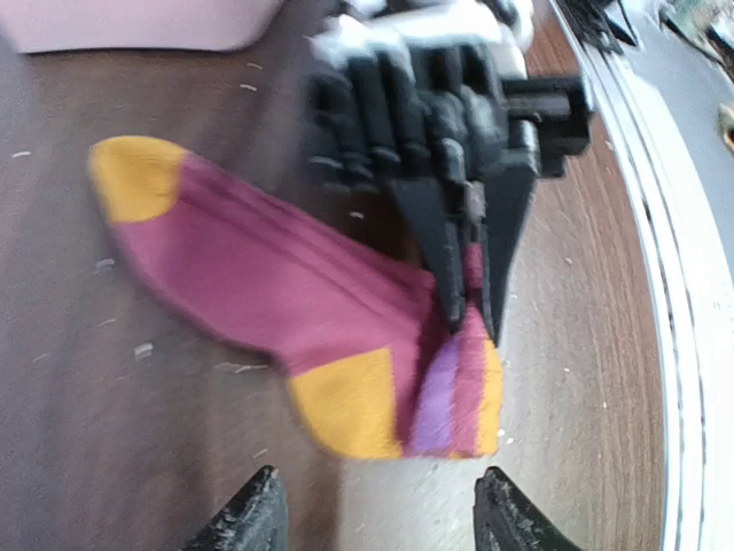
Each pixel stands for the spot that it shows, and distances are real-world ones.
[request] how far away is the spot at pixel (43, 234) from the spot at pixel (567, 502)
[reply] 30.0 centimetres.
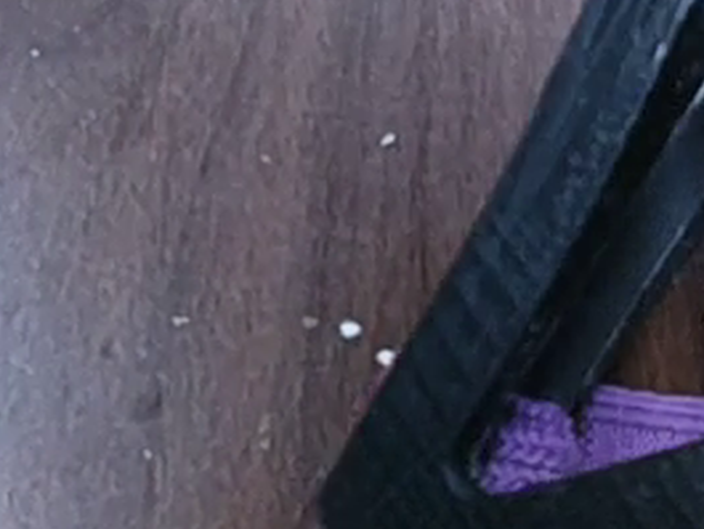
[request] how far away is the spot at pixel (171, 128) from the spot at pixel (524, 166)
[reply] 5.7 centimetres.
